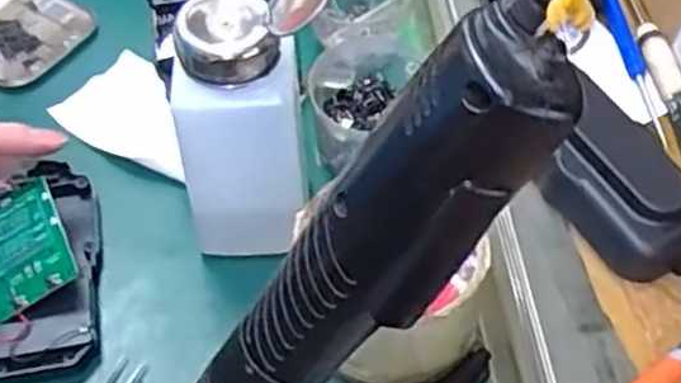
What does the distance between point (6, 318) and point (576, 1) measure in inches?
11.65

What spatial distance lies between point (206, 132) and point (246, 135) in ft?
0.055

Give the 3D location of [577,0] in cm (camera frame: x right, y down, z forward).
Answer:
(5.1, -4.1, 18.7)

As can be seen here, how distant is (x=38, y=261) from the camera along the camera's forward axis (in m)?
0.388

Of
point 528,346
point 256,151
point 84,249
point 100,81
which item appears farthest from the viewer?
point 100,81

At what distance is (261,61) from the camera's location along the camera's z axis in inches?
13.49

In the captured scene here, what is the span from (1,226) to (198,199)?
0.300 feet

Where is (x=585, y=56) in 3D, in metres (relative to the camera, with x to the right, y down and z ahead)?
(0.116, -0.064, 0.411)

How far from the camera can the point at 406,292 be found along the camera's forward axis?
232mm

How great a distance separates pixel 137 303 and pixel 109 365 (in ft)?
0.107

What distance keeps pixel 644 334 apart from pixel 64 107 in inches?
12.62

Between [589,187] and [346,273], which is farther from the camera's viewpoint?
[589,187]

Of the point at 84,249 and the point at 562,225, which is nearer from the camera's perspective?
the point at 562,225

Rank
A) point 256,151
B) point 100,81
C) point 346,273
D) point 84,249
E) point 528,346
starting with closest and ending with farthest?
1. point 346,273
2. point 528,346
3. point 256,151
4. point 84,249
5. point 100,81

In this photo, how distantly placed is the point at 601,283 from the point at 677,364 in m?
0.046

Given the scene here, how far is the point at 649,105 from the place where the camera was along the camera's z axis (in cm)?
41.4

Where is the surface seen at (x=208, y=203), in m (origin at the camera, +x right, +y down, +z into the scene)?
(-0.059, 0.006, 0.396)

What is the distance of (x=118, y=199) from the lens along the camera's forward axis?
1.451 ft

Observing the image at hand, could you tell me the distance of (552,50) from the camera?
0.651 feet

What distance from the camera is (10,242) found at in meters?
0.400

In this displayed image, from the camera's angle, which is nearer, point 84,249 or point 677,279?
point 677,279

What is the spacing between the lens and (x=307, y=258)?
0.818 ft

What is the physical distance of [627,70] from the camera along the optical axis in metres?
0.418
